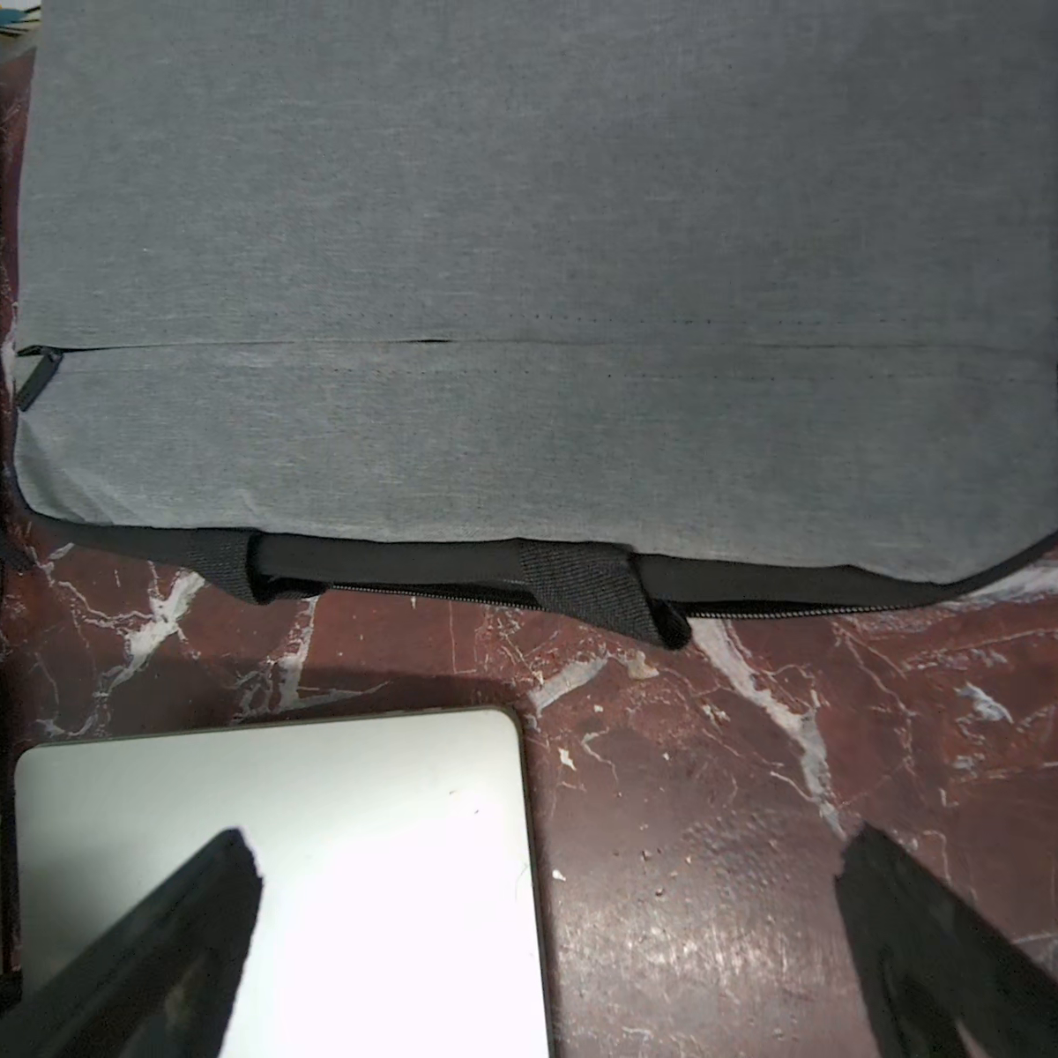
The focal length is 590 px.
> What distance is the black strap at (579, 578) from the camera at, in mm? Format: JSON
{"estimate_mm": 182}
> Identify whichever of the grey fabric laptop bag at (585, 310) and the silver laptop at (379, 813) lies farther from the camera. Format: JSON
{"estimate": "silver laptop"}
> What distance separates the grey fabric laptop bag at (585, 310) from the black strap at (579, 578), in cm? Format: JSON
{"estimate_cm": 8.1}
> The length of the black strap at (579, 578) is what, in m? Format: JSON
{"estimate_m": 0.051}
